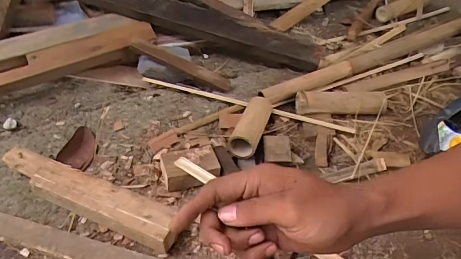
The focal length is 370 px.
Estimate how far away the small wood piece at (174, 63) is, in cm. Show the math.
Edges: (133, 42), (230, 87)
Real span ≈ 24.3 cm
Span in the image = √((230 − 133)² + (87 − 42)²) = 107 px
Depth = focal length × real span ÷ span in the image = 370 × 24.3 ÷ 107 = 84.0 cm
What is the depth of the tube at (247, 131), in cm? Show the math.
Edges: (265, 98), (236, 157)
Real span ≈ 13.1 cm
Span in the image = √((265 − 236)² + (157 − 98)²) = 66 px
Depth = focal length × real span ÷ span in the image = 370 × 13.1 ÷ 66 = 73.4 cm
